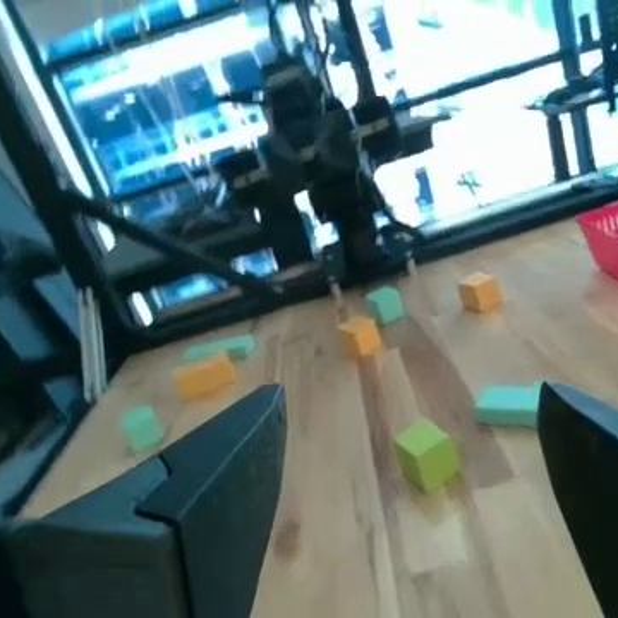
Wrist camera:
If a robot cleared objects in order of distance from the camera, nearest first, would the green block at 421,443 be cleared before the green cube at 143,428? yes
Suppose the green block at 421,443 was accidentally set down in the green cube at 143,428's spot. To return it, should it go left or right in this view? right
Pulled directly away from the camera, would the green block at 421,443 lead the way ahead of the green cube at 143,428? no
If a zoomed-in crop is centered on the green cube at 143,428 and I want it on the green block at 421,443 instead, which way do I slide the crop, left or right? right
